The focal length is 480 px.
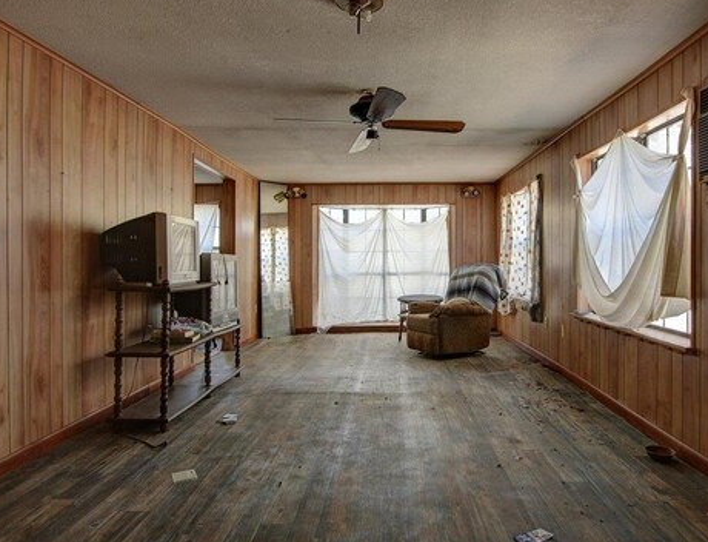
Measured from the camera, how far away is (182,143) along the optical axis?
4600mm

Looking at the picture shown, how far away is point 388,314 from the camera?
742 centimetres

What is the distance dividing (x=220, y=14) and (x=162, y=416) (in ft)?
7.85

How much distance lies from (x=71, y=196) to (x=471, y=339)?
13.1ft

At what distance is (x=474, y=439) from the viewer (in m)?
2.89

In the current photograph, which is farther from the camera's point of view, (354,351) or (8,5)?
(354,351)

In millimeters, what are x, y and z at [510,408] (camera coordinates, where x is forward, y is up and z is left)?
(3456, -1009, -1151)

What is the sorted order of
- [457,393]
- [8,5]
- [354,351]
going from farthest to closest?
[354,351]
[457,393]
[8,5]

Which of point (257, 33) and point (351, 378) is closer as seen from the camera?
point (257, 33)

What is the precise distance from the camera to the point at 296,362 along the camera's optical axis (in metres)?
5.25

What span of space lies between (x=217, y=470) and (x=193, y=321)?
1.62m

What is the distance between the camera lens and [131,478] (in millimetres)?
2540

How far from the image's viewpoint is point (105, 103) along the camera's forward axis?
134 inches

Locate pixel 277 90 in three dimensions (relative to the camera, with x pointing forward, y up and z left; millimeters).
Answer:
(3345, 1236, 510)

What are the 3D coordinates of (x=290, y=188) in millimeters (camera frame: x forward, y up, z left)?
(7290, 1229, 929)

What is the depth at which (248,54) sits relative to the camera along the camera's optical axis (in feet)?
9.16

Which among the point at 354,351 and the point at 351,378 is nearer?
the point at 351,378

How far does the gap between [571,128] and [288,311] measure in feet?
15.1

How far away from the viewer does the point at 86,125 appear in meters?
3.23

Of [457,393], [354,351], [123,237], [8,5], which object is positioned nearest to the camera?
[8,5]

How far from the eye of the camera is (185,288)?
3.54 m

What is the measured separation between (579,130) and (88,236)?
383 cm

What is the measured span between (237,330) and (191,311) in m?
0.46
